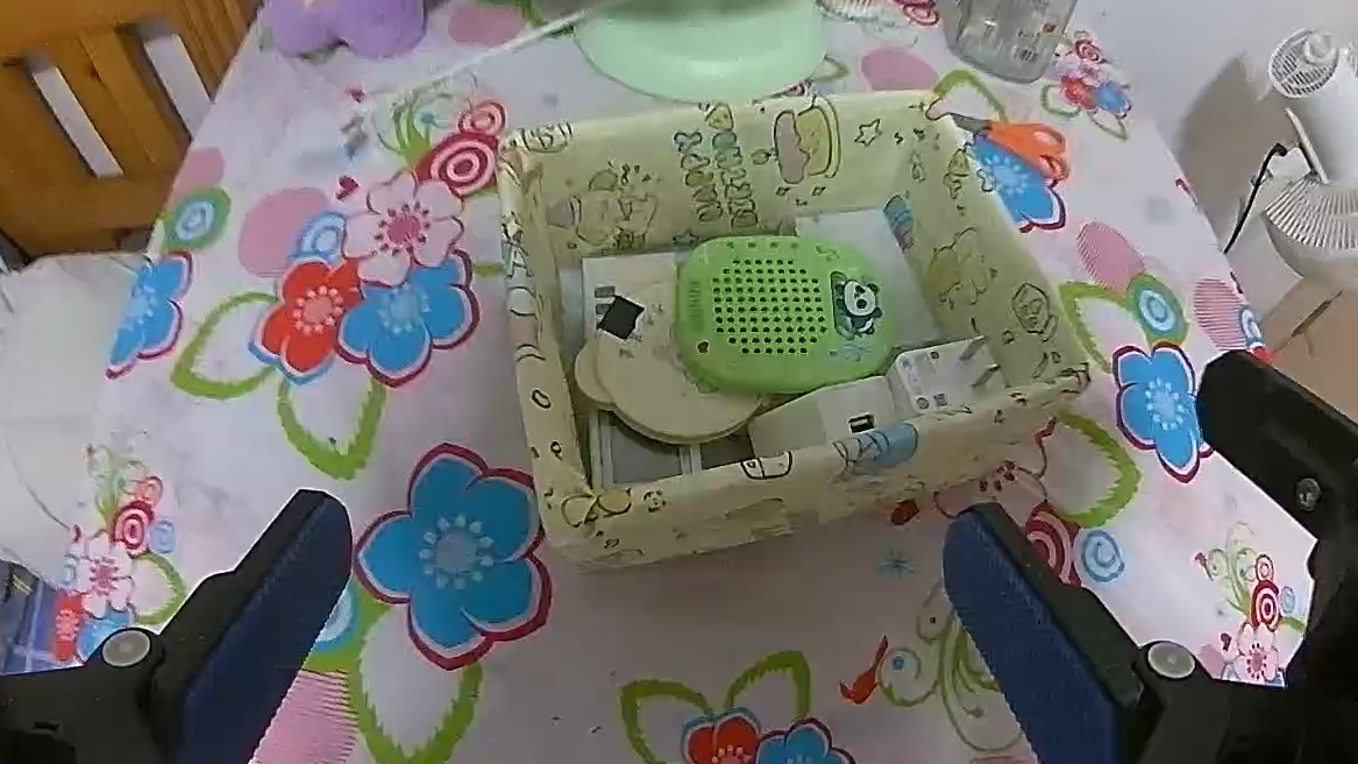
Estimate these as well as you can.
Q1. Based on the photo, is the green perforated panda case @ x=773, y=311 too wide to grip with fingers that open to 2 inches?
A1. Yes.

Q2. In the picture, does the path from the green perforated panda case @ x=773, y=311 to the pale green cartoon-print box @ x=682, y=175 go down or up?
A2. Up.

